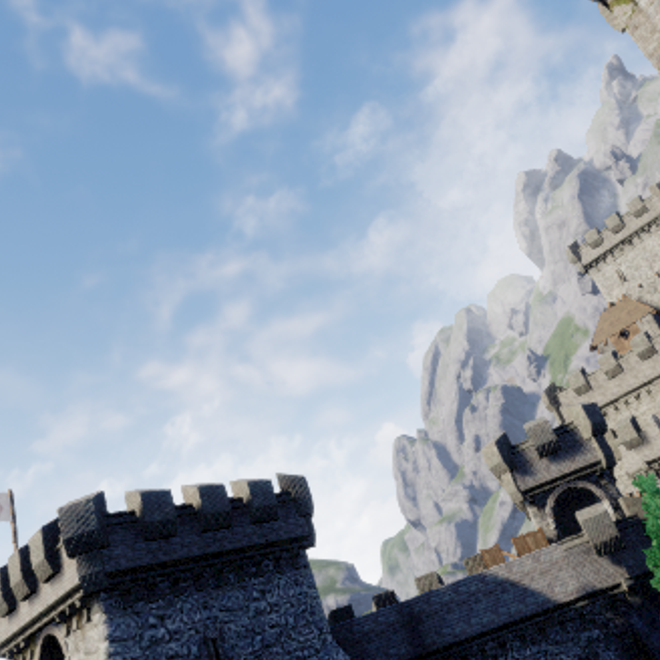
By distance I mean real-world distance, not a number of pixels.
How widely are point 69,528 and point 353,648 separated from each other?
48.6ft

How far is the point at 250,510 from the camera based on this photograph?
91.3ft

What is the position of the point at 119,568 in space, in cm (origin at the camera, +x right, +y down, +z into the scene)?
(-758, 865, 2311)

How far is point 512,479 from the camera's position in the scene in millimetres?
36514

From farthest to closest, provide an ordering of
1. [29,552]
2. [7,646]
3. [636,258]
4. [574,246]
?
1. [574,246]
2. [636,258]
3. [7,646]
4. [29,552]

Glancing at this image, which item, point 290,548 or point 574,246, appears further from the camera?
point 574,246

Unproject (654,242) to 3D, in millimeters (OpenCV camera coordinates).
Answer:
(32034, -8477, 63256)

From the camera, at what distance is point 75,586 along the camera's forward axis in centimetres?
2296

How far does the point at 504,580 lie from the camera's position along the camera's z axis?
31181 mm

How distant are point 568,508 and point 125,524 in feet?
89.3

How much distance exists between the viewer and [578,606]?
29.9 metres

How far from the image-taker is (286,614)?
88.4 feet

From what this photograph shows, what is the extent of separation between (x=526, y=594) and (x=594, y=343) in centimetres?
3946

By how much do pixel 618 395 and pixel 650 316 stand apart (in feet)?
42.8

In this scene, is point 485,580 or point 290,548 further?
point 485,580

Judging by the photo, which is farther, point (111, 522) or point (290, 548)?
point (290, 548)

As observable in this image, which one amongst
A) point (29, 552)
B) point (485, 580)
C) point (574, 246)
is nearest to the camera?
point (29, 552)

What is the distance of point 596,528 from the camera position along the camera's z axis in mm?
30121

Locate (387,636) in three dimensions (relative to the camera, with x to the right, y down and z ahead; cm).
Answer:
(280, 1499, 3093)

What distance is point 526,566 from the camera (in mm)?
31076

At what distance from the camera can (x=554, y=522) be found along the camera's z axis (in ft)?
116

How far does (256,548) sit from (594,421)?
66.8ft

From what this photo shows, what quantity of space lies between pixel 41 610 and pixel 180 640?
19.3ft
